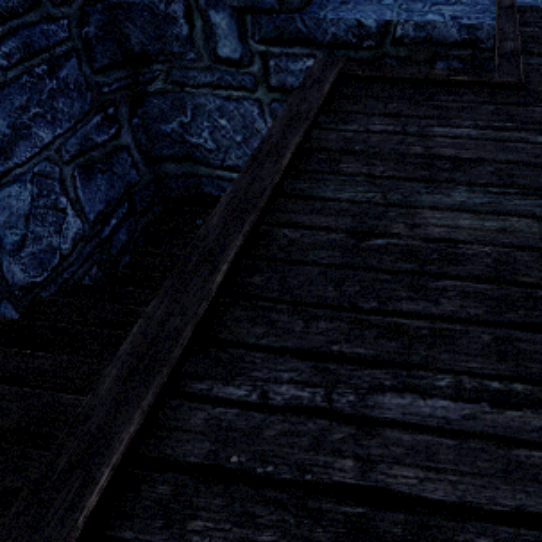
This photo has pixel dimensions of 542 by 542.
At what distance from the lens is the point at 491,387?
1586 millimetres

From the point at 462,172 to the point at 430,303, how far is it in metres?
0.77

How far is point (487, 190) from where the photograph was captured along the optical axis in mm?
2214

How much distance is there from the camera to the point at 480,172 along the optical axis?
2.31 m

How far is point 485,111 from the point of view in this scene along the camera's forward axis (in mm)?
2679

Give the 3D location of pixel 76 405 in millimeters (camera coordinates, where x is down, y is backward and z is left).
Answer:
(530, -2806, 785)

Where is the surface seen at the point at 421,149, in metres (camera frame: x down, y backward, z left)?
(-0.55, -2.50, -0.69)

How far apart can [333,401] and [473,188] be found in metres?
1.10

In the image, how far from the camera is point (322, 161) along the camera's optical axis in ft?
8.30

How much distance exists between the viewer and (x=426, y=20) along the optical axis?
12.5 ft

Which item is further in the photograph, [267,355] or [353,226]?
[353,226]

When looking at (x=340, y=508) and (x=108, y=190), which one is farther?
(x=108, y=190)

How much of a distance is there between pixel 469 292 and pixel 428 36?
2747 millimetres

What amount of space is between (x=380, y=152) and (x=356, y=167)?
167 millimetres

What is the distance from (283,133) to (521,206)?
1129 mm

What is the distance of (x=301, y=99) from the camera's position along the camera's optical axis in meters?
2.87

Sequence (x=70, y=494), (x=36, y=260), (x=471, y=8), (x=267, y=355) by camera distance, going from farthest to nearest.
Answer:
(x=36, y=260), (x=471, y=8), (x=267, y=355), (x=70, y=494)

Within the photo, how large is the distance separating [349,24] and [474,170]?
7.30 ft

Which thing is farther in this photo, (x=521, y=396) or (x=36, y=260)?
(x=36, y=260)

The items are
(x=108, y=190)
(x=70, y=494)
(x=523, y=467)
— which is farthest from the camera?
(x=108, y=190)

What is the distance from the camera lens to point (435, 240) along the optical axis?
2.05 m

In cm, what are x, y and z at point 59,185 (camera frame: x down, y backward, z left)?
(-67, -455, 150)

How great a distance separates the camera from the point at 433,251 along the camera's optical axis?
201 centimetres
